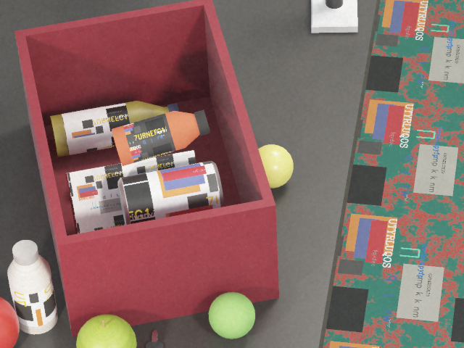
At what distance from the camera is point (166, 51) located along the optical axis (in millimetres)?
2636

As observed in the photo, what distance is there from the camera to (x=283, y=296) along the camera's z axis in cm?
246.7

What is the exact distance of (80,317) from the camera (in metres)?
2.41

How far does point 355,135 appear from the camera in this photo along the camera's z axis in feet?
8.72

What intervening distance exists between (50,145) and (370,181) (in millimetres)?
1179

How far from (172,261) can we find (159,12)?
0.38 m

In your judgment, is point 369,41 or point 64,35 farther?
point 369,41

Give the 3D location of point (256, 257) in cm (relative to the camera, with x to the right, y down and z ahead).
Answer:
(2.9, 10.0, 240.2)

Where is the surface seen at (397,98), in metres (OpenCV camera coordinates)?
(0.323, -0.148, 3.876)

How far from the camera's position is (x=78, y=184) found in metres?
2.47

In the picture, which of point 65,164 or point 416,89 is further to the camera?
point 416,89

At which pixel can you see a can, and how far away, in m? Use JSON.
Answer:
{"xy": [170, 192], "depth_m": 2.414}

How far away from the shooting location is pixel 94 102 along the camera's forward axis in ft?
8.78

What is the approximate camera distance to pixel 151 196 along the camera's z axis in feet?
7.91

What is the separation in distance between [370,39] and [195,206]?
0.49m

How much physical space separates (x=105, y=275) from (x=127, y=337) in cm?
7.8

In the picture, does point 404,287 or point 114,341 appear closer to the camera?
point 114,341

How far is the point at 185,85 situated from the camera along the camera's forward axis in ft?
8.82
